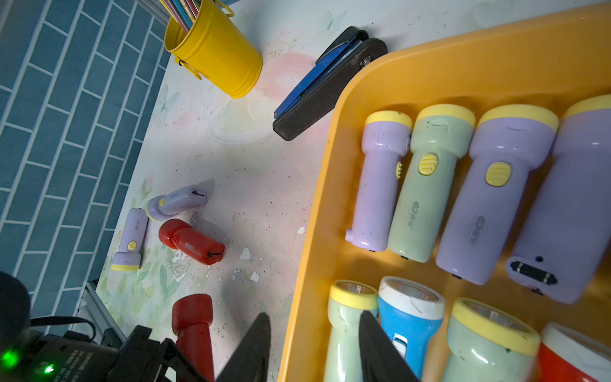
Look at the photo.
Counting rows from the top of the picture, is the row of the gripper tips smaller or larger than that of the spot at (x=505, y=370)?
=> smaller
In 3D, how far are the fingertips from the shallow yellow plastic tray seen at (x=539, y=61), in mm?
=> 216 mm
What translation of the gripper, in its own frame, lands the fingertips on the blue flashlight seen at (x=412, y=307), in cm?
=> right: 7.5 cm; down: 4.9 cm; forward: 4.6 cm
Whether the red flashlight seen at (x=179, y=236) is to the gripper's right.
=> no
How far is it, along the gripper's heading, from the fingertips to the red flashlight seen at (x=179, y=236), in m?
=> 0.219 m
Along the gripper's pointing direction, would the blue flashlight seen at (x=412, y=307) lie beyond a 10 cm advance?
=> no
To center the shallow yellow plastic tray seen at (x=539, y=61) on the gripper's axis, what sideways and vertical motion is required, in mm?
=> right: 157 mm; up: 100 mm
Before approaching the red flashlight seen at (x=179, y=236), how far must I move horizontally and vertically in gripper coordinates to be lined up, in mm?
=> left: 210 mm; down: 119 mm
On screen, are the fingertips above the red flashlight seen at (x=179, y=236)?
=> no
